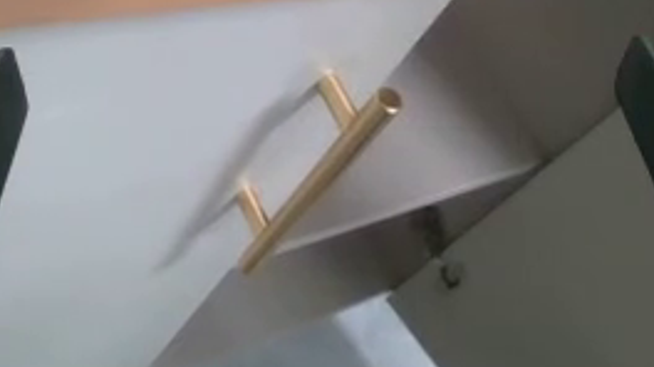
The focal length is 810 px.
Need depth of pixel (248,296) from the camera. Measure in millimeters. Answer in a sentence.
Pixel (248,296) lies at roughly 862 mm from the camera.
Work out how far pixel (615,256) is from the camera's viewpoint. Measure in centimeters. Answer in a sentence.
The z-distance from the camera to pixel (615,256) is 73.8 cm.
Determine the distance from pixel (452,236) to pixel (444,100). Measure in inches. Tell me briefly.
Straight-line distance, pixel (452,236) to pixel (444,100): 7.0 in.
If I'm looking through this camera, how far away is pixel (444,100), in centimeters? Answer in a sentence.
Pixel (444,100) appears at a camera distance of 75.1 cm.
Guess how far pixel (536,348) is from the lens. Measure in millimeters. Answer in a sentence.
Pixel (536,348) lies at roughly 839 mm from the camera.
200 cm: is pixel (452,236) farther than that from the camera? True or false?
False.
